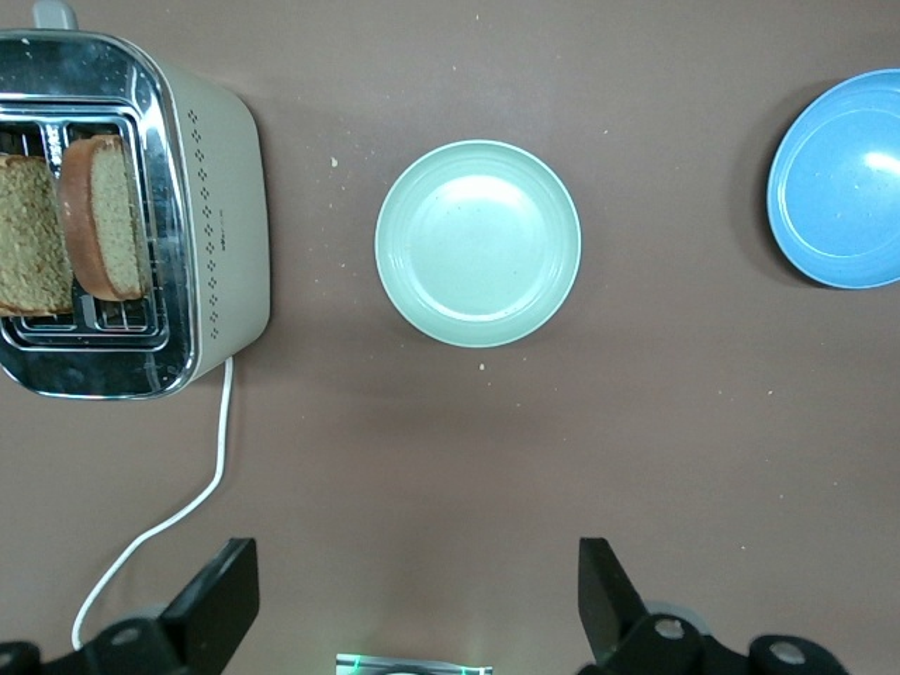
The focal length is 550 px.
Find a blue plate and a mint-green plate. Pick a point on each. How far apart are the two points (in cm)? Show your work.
Blue plate: pixel (836, 168), depth ≈ 51.9 cm
Mint-green plate: pixel (476, 232), depth ≈ 54.2 cm
Difference across the image ≈ 35.1 cm
Depth difference = 54.2 − 51.9 = 2.3 cm
Straight-line distance = √(difference across the image² + depth difference²) = √(35.1² + 2.3²) = 35.2 cm
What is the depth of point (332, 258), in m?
0.555
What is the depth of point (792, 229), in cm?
53.4
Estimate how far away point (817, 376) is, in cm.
58.1
